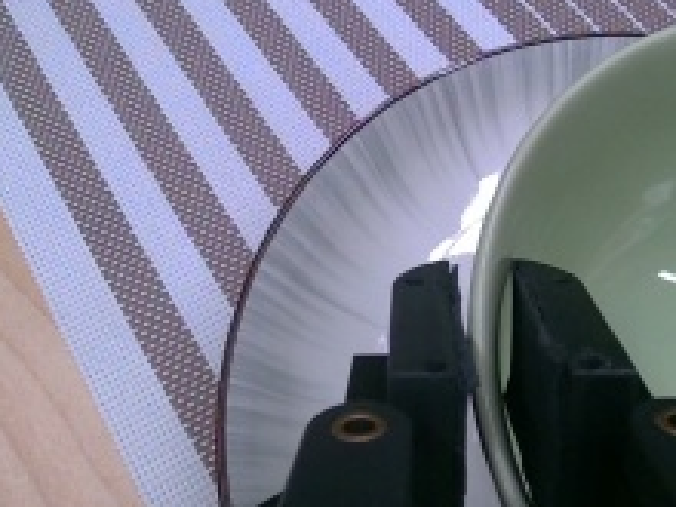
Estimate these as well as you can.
Where in the image can you see the striped woven placemat?
Answer:
(118, 133)
Where in the image can you see a white ribbed plate?
Answer:
(345, 284)
In this picture, how far from the camera is the surface at (59, 56) (centimeters)?
Answer:
~21 cm
